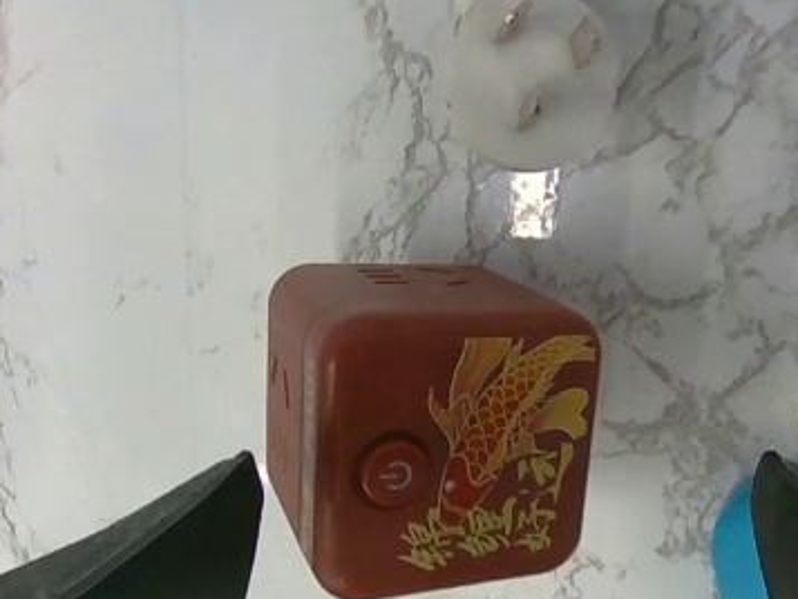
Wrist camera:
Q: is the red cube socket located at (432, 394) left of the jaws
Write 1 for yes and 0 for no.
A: 1
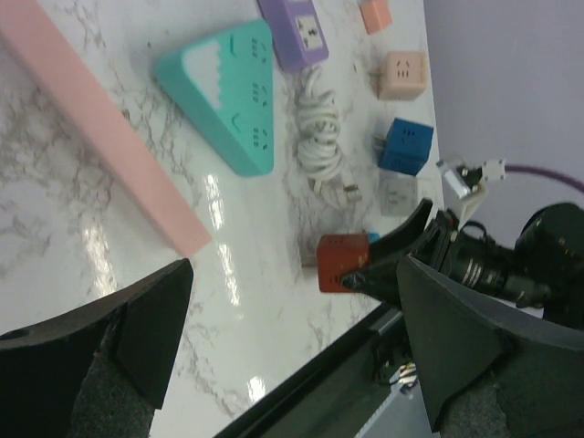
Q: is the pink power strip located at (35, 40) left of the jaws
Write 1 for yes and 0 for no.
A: 1
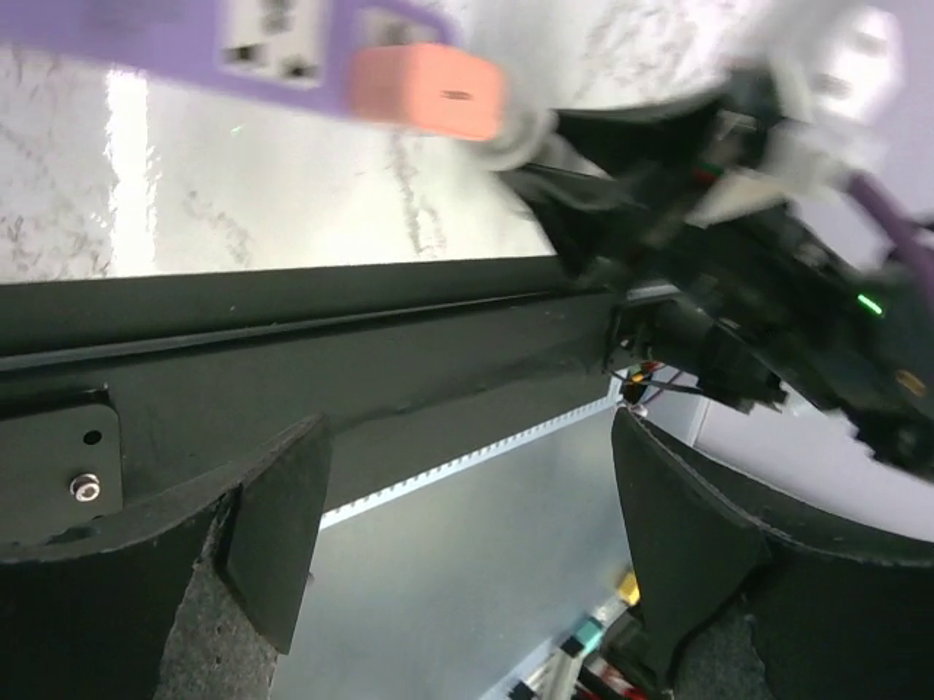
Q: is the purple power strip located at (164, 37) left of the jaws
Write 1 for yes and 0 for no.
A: 1
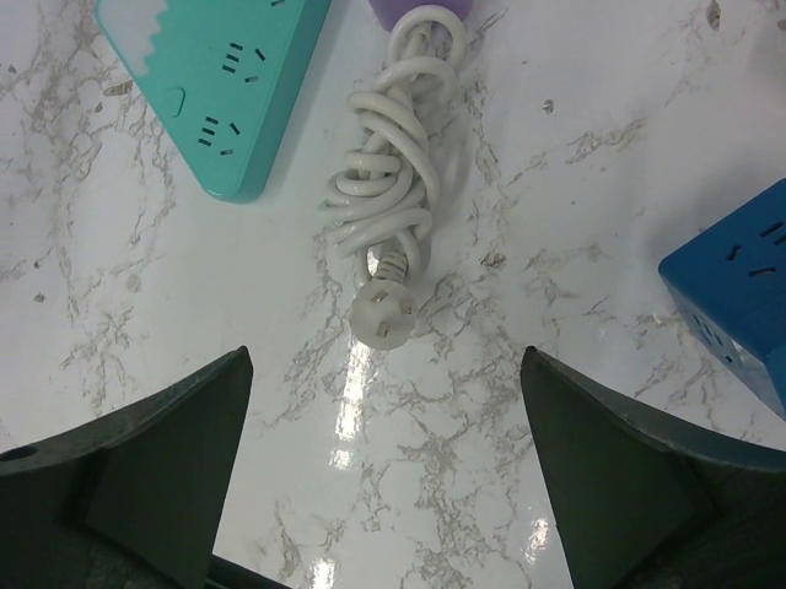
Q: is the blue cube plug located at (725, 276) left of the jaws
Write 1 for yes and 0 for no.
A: 0
